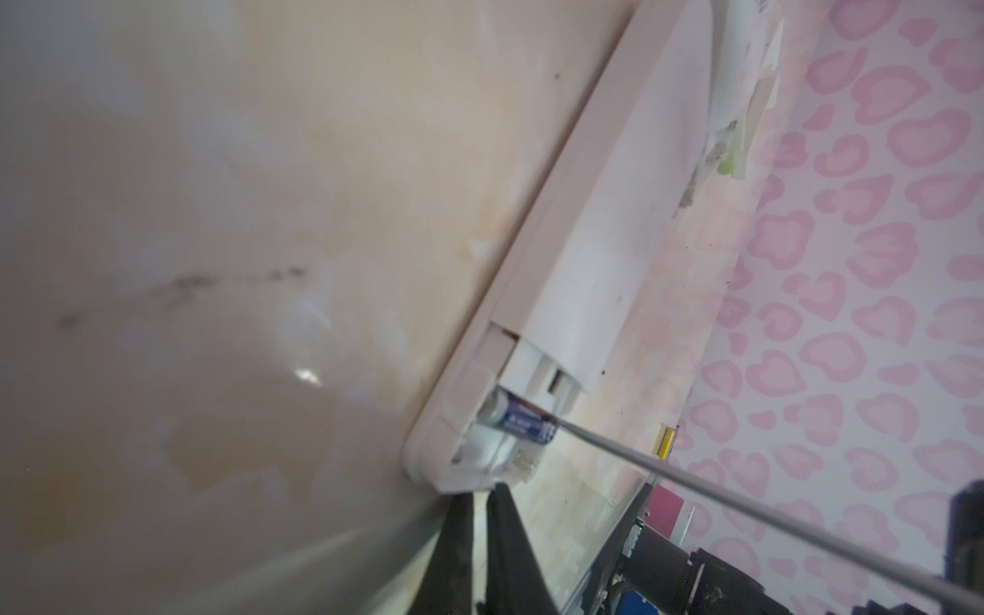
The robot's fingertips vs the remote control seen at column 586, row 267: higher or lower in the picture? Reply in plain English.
In the picture, the robot's fingertips appear lower than the remote control seen at column 586, row 267.
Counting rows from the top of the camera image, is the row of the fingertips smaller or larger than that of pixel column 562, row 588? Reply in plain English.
The row number is smaller for the fingertips.
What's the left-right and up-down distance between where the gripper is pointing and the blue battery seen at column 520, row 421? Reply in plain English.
Pointing the fingers straight at the blue battery seen at column 520, row 421 calls for a shift of 0.4 inches right and 1.1 inches up.
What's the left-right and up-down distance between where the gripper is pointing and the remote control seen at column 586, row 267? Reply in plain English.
Pointing the fingers straight at the remote control seen at column 586, row 267 calls for a shift of 1.0 inches right and 2.4 inches up.
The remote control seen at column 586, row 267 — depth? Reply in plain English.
Looking through the camera, the remote control seen at column 586, row 267 is about 3.1 inches away.
